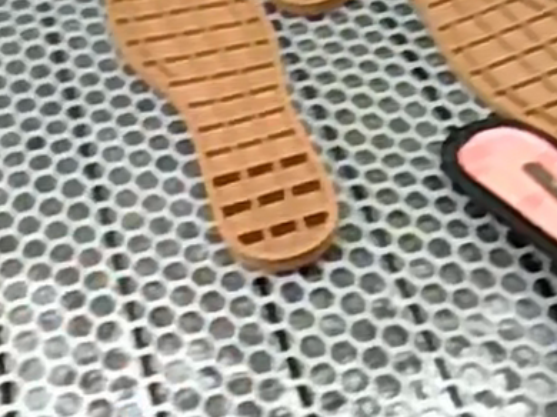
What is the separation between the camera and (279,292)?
53.7 cm

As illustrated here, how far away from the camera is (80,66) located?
2.073 feet

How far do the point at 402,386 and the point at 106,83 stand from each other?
24.9 cm

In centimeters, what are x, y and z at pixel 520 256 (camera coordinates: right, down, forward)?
(12.1, 2.4, 54.5)

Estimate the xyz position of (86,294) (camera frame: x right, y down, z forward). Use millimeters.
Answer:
(-95, 43, 536)

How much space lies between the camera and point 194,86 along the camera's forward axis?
2.019ft

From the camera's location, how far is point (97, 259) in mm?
549

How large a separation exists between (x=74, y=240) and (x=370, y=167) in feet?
0.53

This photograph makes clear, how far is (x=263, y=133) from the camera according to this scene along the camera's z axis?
59.4 cm

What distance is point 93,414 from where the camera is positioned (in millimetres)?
500

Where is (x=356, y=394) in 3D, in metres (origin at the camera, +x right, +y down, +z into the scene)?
(0.036, 0.085, 0.504)

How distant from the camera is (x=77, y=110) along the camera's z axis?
612 mm

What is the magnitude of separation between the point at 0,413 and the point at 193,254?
0.12 meters

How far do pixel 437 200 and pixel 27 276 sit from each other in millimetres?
214

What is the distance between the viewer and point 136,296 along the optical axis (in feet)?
1.76

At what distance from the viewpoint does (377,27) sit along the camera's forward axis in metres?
0.65

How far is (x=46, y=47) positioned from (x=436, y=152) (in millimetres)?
239

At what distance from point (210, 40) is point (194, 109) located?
0.05 metres
